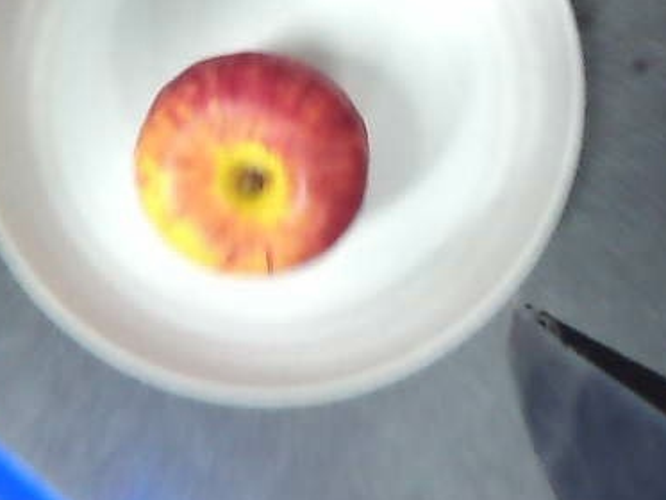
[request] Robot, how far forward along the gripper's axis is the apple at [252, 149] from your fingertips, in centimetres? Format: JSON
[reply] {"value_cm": 9.3}
